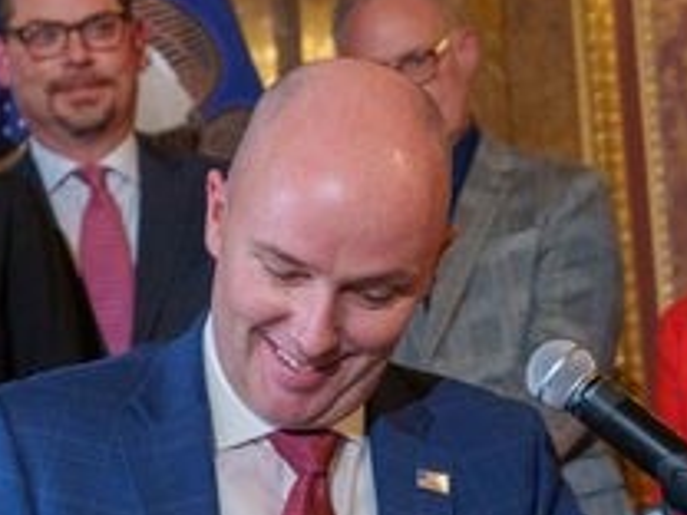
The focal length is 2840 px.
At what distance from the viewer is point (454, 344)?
432 centimetres

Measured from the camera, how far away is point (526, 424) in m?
2.68

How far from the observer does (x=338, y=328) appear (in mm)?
2364

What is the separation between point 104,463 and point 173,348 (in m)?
0.16

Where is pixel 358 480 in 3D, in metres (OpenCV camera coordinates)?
(0.01, 0.20, 2.60)

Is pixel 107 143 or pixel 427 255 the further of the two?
pixel 107 143

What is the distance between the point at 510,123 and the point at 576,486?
197cm

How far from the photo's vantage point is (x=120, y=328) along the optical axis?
421cm

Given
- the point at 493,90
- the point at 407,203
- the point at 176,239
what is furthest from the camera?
the point at 493,90

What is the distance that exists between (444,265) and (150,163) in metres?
0.48

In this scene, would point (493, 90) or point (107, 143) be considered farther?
point (493, 90)

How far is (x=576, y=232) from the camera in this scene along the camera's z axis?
4.43m

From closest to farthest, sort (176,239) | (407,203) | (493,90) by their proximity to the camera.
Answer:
(407,203)
(176,239)
(493,90)

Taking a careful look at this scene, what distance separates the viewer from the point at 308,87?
237cm

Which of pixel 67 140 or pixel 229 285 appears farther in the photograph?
pixel 67 140

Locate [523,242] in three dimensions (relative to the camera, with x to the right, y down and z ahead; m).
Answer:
(0.28, -0.02, 4.39)

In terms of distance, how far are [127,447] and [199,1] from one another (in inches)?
111

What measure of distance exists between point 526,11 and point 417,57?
5.70 ft

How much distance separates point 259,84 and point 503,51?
3.43 feet

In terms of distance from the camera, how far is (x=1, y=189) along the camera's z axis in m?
4.04

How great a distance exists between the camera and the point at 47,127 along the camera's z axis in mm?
4292

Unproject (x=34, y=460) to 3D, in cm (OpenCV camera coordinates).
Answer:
(-27, 18, 247)

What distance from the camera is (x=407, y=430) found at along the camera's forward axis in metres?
2.62
